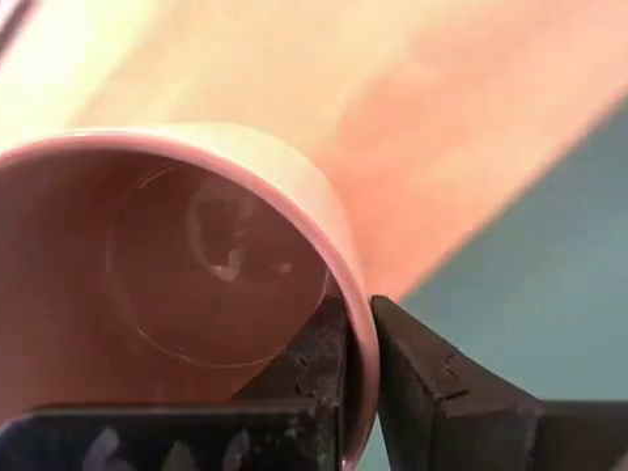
**Is the cup at 211,288 more remote from the camera than the surface at 234,172?**
Yes

**The surface at 575,215 and the surface at 136,283: which one is nearer to the camera?**
surface at 136,283

**From the camera, how far is the surface at 380,237 in inches? Number only.**
6.9

**What is the depth value of the surface at 215,271 in inches? Number only.**
5.8

**Check whether the distance from the camera to the surface at 207,374 exceeds 10 in.**
No

**What distance is the surface at 104,332 from the camera at in inches? Number only.**
5.4

